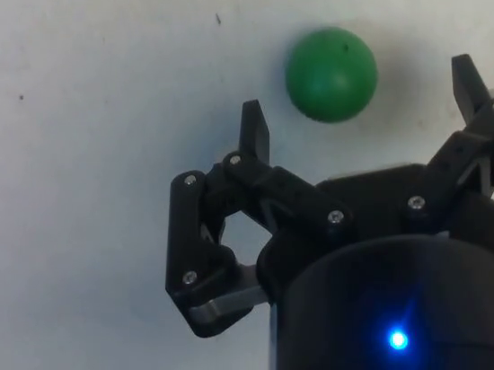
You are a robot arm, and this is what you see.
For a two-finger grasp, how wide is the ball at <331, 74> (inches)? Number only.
1.7
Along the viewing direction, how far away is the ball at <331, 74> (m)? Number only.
0.238
